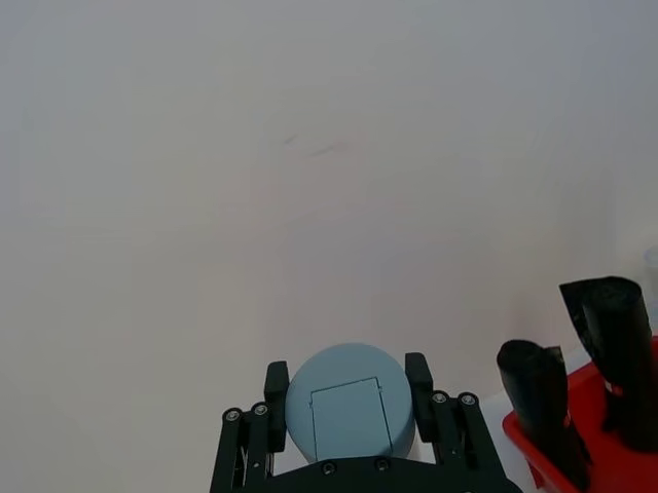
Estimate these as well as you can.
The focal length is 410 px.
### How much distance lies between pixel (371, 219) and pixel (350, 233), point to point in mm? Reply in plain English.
About 26 millimetres.

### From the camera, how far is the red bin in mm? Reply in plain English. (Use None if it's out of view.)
The camera is 370 millimetres from the red bin.

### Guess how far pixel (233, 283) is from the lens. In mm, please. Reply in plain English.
Depth: 387 millimetres.

